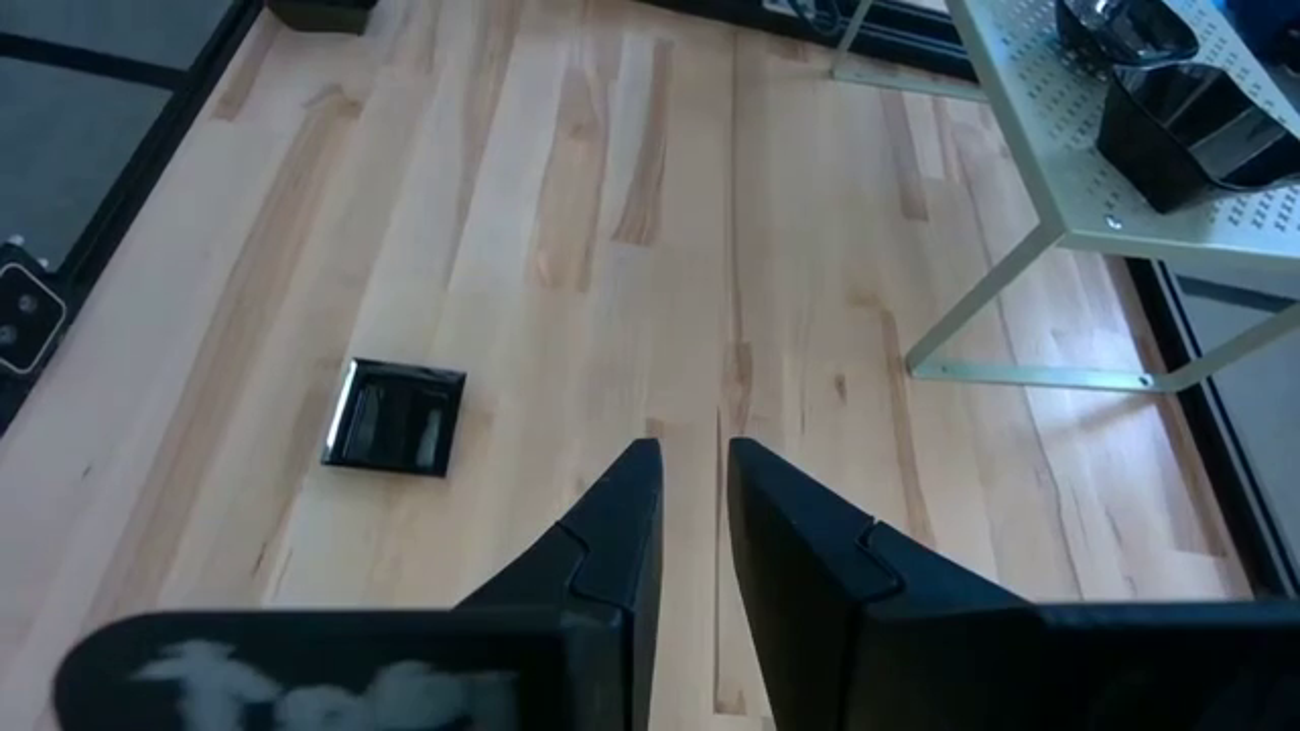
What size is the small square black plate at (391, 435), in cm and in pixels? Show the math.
True size ≈ 6.1 cm
Edges: (336, 410), (453, 426)
Apparent size = sqrt((453 - 336)^2 + (426 - 410)^2) = 118 px
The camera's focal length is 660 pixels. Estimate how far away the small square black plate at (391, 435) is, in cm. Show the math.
Depth = focal length * true size / apparent size = 660 * 6.1 / 118 = 34.1 cm
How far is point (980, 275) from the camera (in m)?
0.51
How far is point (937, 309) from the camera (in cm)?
48.6
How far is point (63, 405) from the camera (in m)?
0.33
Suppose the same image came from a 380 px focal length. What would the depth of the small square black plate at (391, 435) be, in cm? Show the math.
Depth = focal length * true size / apparent size = 380 * 6.1 / 118 = 19.6 cm
